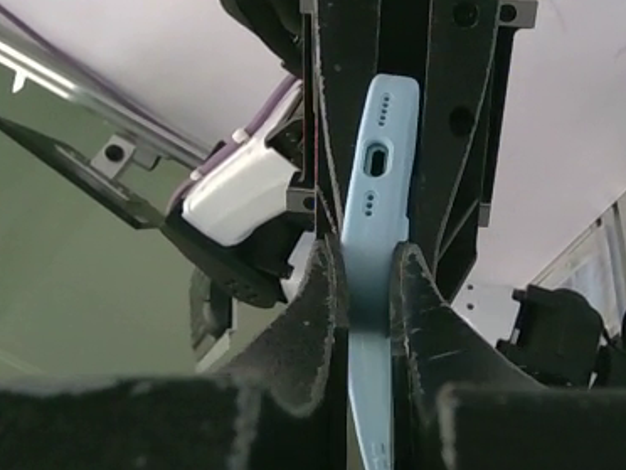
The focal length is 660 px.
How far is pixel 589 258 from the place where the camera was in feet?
2.501

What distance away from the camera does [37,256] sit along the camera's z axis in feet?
3.770

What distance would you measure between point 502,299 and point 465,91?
35.6 centimetres

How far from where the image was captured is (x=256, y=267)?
1.856 ft

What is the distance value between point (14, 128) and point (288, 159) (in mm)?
480

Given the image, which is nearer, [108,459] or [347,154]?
[108,459]

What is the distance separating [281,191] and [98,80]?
51.8 cm

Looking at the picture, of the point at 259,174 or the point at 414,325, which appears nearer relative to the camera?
the point at 414,325

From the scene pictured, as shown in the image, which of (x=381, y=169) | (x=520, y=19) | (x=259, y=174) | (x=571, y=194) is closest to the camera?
(x=381, y=169)

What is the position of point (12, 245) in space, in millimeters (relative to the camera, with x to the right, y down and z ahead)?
(-494, 14, 1144)

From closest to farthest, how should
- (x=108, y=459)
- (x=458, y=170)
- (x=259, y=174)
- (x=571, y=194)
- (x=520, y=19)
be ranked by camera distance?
1. (x=108, y=459)
2. (x=458, y=170)
3. (x=520, y=19)
4. (x=259, y=174)
5. (x=571, y=194)

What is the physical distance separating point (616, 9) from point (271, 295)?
45.4 centimetres

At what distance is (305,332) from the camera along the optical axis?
0.309ft

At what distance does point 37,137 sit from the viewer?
0.787 meters

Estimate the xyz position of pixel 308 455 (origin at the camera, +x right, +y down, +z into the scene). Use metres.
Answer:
(0.000, 0.016, 0.050)

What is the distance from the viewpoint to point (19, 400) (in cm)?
3.6

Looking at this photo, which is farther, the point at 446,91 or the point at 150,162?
the point at 150,162

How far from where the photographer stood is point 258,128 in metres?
0.452

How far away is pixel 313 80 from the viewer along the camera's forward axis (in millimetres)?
233

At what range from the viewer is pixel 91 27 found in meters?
0.823

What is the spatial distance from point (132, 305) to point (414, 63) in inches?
41.42

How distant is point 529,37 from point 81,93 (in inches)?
22.12

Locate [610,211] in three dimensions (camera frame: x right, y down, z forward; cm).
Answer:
(36.1, -2.8, 77.0)
